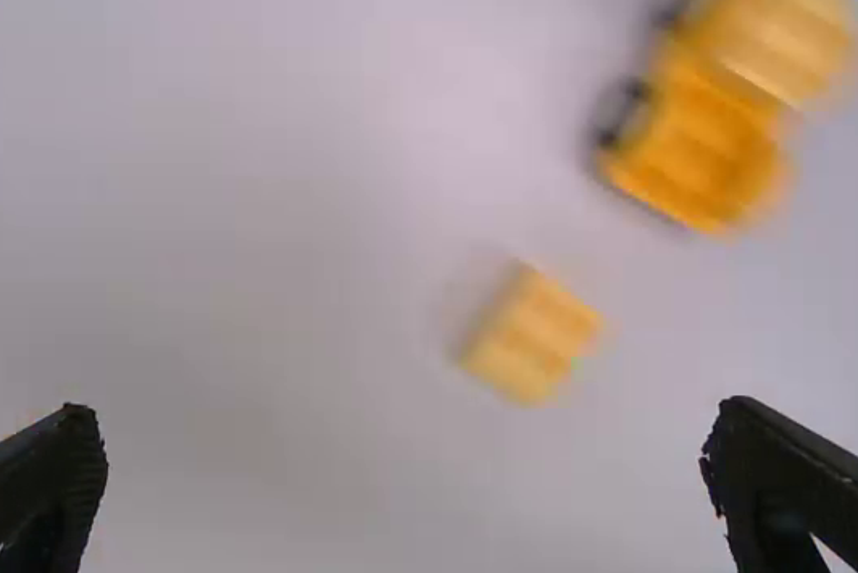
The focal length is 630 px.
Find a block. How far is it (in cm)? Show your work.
Location: (533, 334)
Opposite edges: (482, 305), (572, 369)
Size in pixels = sqrt((572 - 482)^2 + (369 - 305)^2) = 110 px
Actual size: about 4.1 cm
Distance from the camera = focal length * actual size / size in pixels = 630 * 4.1 / 110 = 23.5 cm
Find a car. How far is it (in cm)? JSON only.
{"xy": [737, 89], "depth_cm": 21.6}
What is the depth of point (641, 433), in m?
0.258
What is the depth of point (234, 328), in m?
0.234
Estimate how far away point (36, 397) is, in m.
0.228
